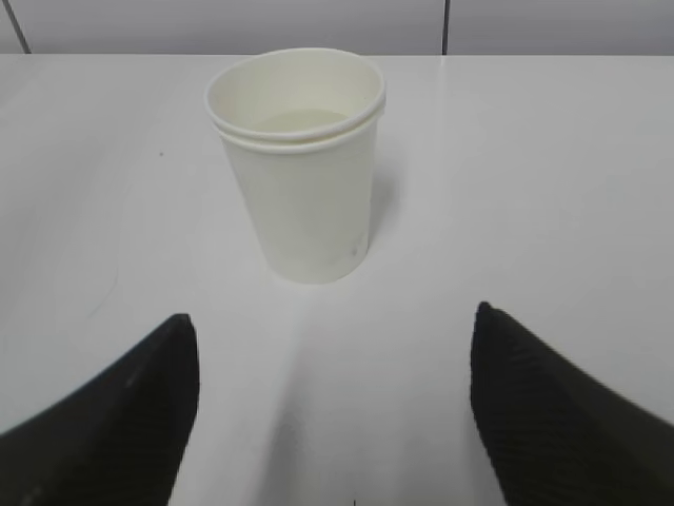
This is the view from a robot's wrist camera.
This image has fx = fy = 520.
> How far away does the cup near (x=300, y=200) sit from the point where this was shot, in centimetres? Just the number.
20.4
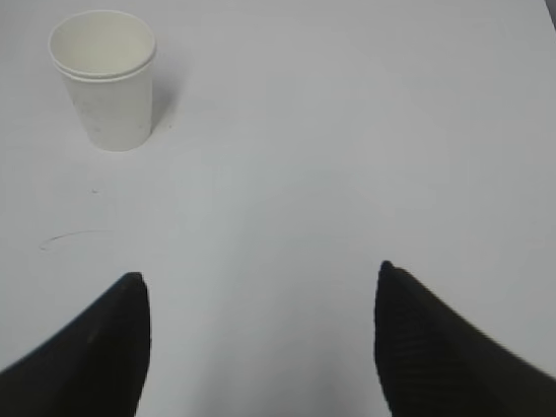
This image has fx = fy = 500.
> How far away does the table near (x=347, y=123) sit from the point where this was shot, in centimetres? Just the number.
45.1
